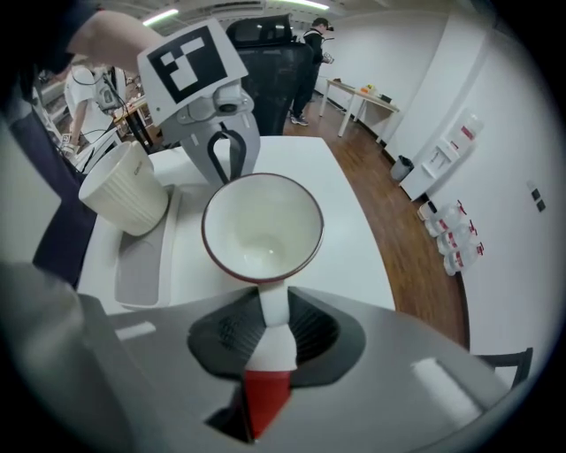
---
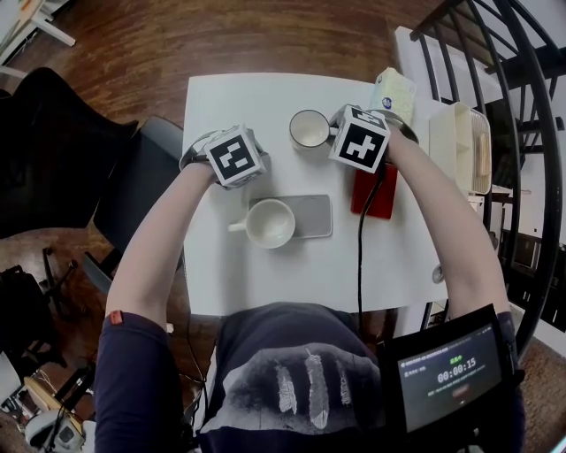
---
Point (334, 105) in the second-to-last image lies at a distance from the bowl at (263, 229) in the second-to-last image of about 4.24 metres.
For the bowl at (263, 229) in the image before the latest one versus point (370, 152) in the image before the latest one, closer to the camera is the bowl at (263, 229) in the image before the latest one.
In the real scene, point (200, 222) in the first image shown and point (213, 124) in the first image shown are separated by 0.13 metres, point to point.
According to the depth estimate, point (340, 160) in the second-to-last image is 1.49 metres from the camera.
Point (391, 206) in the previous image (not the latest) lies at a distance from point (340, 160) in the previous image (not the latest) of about 0.80 metres.
